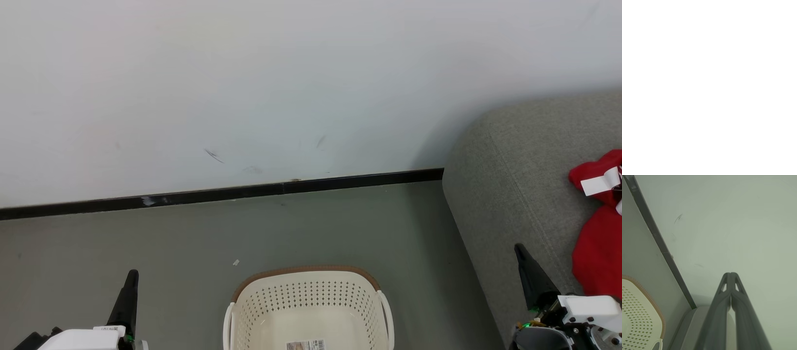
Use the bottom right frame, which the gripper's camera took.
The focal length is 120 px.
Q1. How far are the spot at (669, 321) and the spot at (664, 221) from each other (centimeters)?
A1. 53.3 cm

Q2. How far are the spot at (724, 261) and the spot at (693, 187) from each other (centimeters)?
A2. 35.3 cm

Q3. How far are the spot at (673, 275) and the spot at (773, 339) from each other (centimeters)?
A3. 97.4 cm

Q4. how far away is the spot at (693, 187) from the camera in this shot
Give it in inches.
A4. 17.9 in

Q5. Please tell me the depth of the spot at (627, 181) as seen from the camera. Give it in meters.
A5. 0.508 m

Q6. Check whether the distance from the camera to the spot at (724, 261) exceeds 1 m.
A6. No

